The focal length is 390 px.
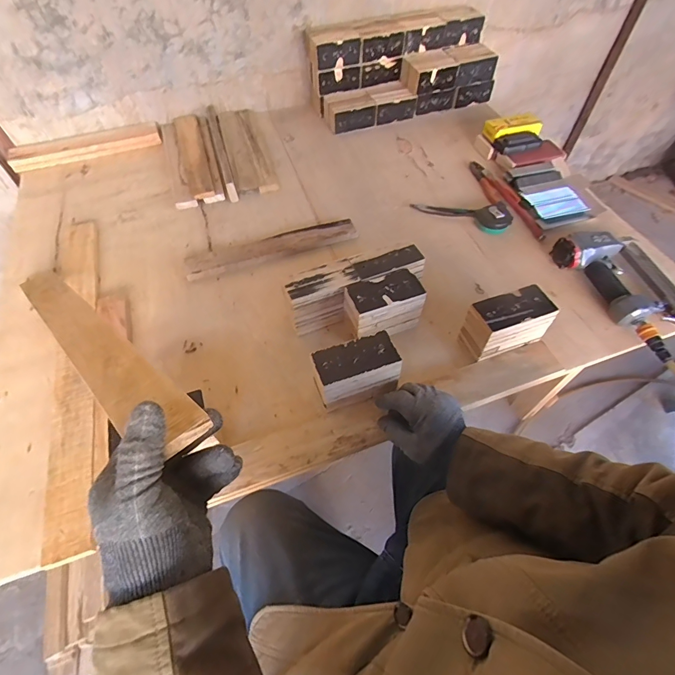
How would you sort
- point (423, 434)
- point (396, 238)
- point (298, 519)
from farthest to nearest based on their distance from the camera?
point (396, 238)
point (298, 519)
point (423, 434)

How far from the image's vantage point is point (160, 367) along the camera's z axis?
62.5cm

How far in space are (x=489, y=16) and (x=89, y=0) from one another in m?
0.940

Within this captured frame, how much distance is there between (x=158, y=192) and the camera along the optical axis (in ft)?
2.864

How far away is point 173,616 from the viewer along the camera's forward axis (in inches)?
9.43

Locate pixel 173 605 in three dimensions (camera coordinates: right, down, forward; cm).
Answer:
(-10.2, 16.6, 24.2)

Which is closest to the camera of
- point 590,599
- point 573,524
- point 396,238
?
point 590,599

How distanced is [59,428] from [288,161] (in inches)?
28.73

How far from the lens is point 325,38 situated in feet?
2.917

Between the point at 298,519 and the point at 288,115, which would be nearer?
the point at 298,519

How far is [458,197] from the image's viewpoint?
86.4cm

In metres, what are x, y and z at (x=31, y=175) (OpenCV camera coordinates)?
(-0.738, -0.391, 0.934)

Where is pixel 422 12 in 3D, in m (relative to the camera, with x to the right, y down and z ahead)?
(0.202, -0.777, 0.921)

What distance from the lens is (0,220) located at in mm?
1065

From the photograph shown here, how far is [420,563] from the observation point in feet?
1.453

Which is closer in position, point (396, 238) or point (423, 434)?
point (423, 434)

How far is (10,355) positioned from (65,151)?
1.847ft

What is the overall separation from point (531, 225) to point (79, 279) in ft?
2.898

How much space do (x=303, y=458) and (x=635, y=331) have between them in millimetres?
602

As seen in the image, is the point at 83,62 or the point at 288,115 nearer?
the point at 83,62

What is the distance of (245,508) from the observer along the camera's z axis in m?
0.601

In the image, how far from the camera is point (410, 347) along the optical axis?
66.7cm

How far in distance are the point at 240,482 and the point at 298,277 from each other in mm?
318
